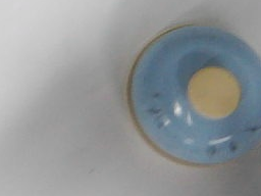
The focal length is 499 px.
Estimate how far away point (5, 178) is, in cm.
21.8
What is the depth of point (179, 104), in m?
0.19
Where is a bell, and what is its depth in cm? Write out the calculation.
Pixel: (201, 95)
Opposite edges: (200, 26), (200, 163)
Size in the image = 163 - 26 = 137 px
Physical size ≈ 5.6 cm
Depth = focal length * physical size / size in the image = 499 * 5.6 / 137 = 20.4 cm
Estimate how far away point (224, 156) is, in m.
0.18
